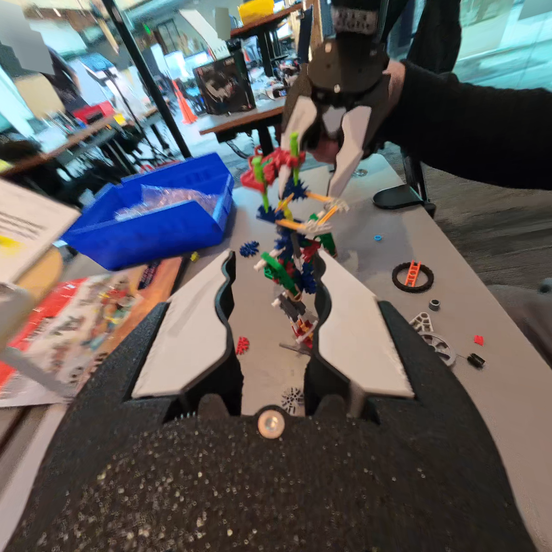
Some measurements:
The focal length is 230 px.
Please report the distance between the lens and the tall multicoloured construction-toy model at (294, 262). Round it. Maybe 22 cm.
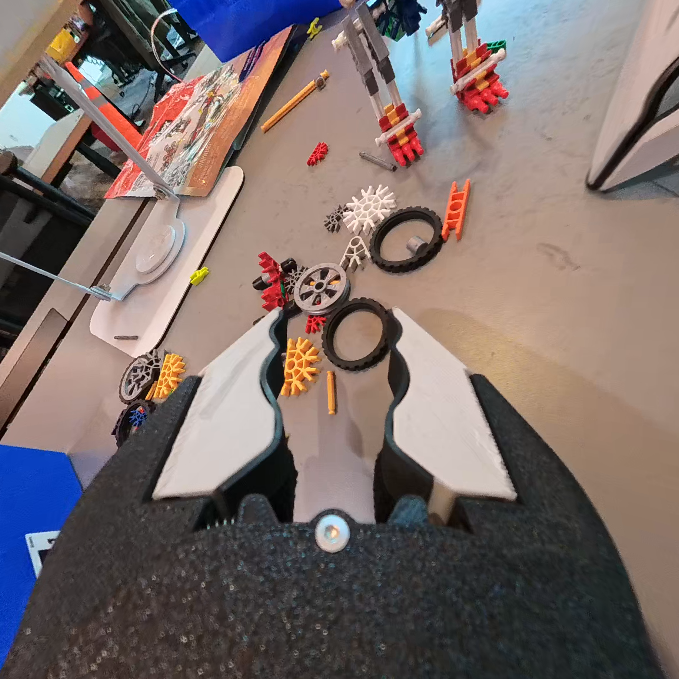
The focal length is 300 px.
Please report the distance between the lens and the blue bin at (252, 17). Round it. Maybe 40 cm.
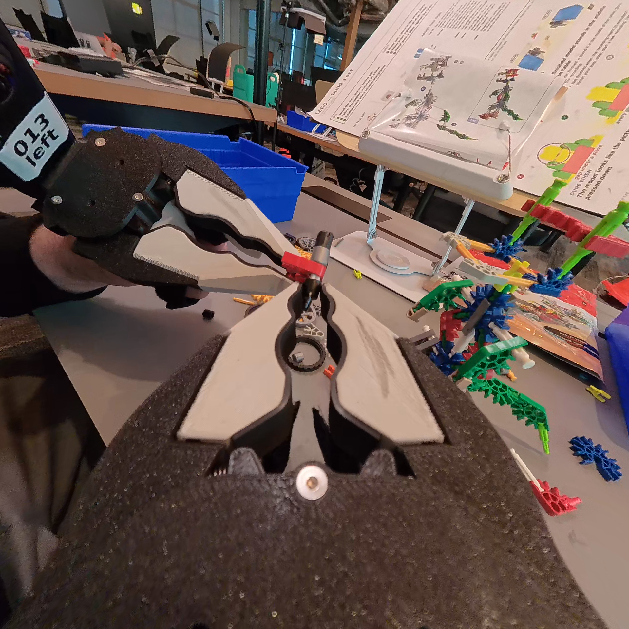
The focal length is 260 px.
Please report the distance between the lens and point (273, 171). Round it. Maybe 43 cm.
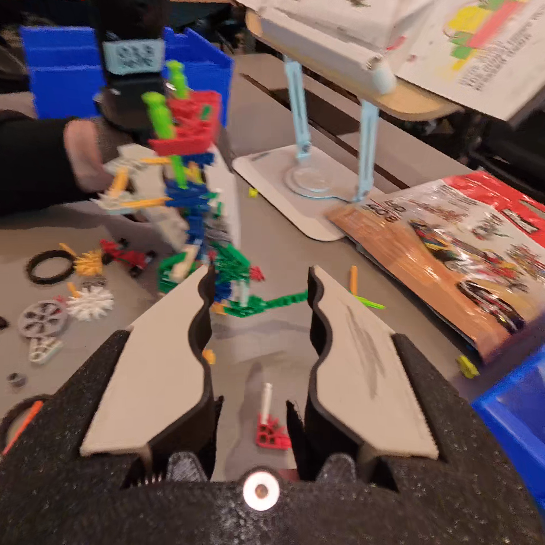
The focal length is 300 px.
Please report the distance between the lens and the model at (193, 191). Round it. Maybe 14 cm.
